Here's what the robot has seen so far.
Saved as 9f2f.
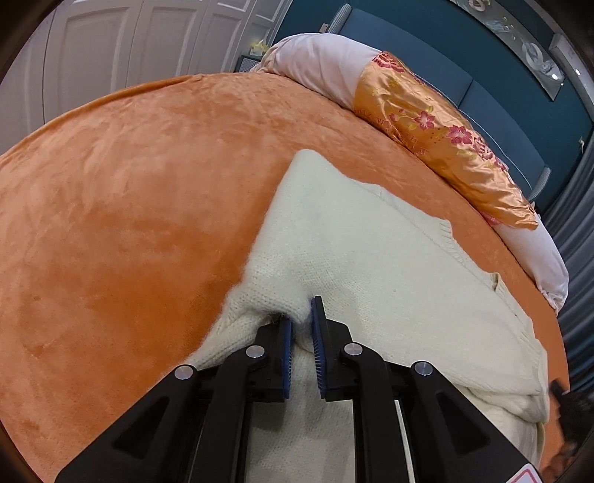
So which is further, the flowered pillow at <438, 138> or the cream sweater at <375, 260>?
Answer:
the flowered pillow
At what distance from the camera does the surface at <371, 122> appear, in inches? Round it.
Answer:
23 inches
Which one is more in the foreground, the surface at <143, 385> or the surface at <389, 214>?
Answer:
the surface at <143, 385>
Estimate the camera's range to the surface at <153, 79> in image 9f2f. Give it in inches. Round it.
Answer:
27 inches
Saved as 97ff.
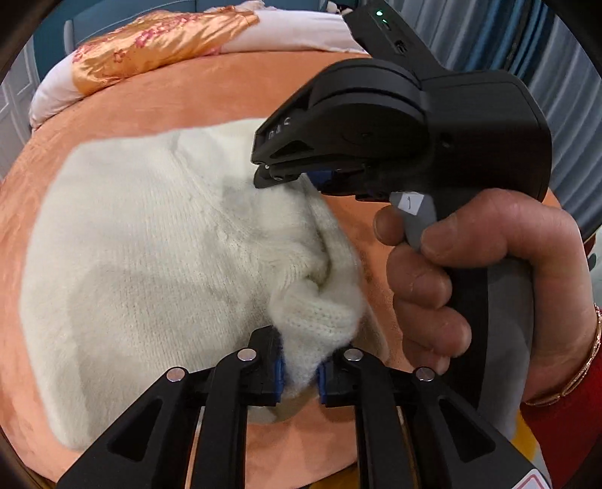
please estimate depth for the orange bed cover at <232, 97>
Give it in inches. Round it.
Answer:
12 inches
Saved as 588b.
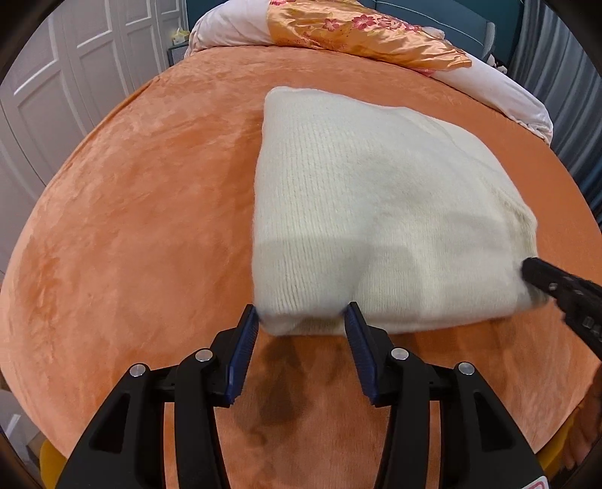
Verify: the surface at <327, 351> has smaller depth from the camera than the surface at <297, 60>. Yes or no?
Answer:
yes
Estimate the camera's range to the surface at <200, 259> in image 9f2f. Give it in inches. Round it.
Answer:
4 inches
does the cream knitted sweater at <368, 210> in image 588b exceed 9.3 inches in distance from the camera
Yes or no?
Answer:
no
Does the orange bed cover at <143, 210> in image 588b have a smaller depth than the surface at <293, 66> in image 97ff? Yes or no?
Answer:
yes
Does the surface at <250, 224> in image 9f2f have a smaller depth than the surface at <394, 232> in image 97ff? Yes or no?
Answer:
no
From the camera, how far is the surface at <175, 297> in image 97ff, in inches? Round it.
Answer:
4 inches
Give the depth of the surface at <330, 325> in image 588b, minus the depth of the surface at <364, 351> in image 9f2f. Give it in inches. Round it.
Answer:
2 inches
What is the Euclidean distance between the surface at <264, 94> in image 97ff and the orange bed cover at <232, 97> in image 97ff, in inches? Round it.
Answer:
2 inches
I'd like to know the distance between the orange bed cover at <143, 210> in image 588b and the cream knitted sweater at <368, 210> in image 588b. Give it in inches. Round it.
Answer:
8 inches
